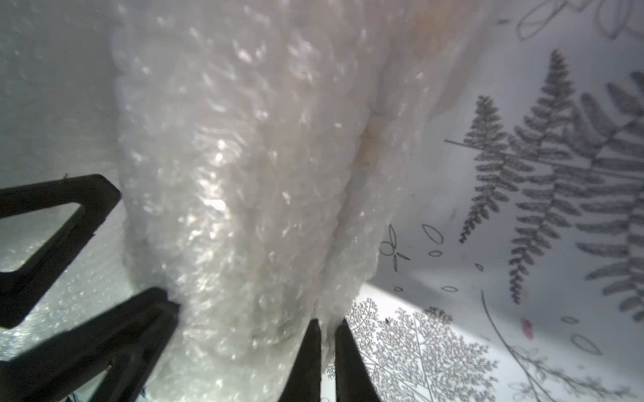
[request] What distance separates the spot at pixel (558, 271) from the camera?
[reply] 0.077 meters.
[request] Find the distance between the spot at pixel (548, 384) and the camera.
[reply] 0.086 meters.
[request] How far is the spot at pixel (535, 165) from me, looking through this camera?
[reply] 0.073 meters.
[request] Camera distance of the spot at pixel (496, 100)?
[reply] 0.074 meters.
[request] Guess how far the spot at pixel (527, 53) is from the lens.
[reply] 0.068 meters.
[request] How far is the spot at pixel (436, 264) from me, looking through this camera?
[reply] 0.095 meters.
[request] What's the distance from my viewpoint to the spot at pixel (550, 22)?
[reply] 0.064 meters.
[request] How far from the spot at pixel (496, 100) is the spot at pixel (436, 264)?
[reply] 0.060 meters.
